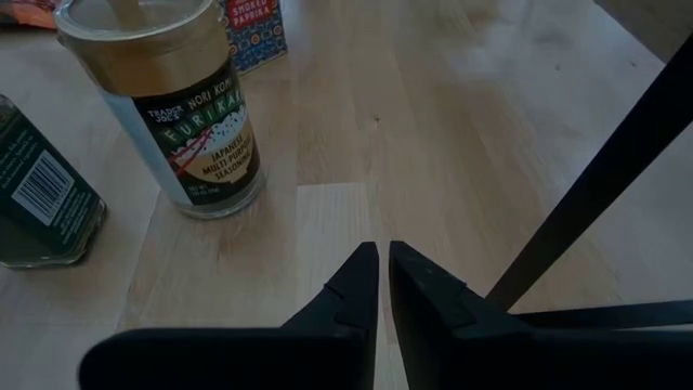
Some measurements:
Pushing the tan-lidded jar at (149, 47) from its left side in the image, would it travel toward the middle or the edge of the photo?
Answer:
the middle
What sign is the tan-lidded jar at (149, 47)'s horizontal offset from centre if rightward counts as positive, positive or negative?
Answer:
negative
